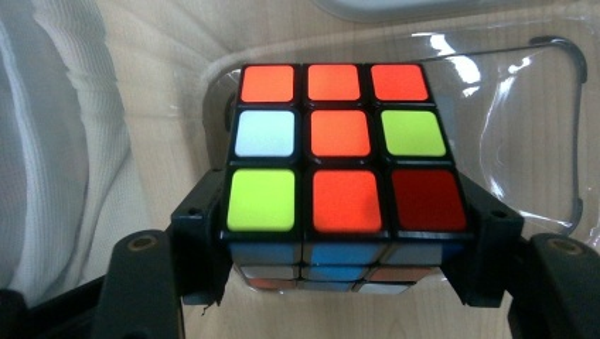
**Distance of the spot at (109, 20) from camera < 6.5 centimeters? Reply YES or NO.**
NO

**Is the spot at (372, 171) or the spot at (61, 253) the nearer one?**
the spot at (372, 171)

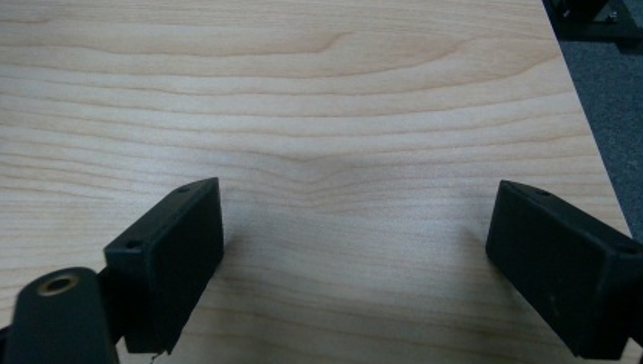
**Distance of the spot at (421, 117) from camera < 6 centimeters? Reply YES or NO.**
NO

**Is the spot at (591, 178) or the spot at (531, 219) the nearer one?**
the spot at (531, 219)

